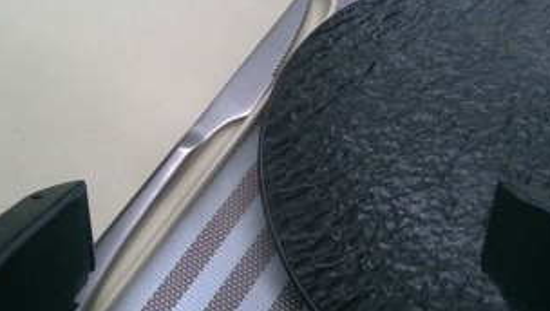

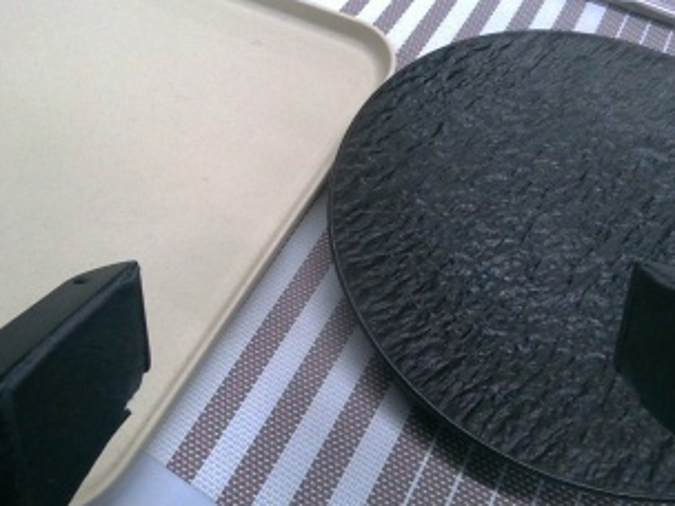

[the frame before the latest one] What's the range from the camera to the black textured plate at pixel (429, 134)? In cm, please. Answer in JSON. {"result_cm": 18.6}
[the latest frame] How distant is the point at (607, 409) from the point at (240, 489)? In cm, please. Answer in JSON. {"result_cm": 13.1}
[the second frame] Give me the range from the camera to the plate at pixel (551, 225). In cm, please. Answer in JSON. {"result_cm": 20.4}
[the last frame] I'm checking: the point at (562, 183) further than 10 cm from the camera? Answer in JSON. {"result": true}
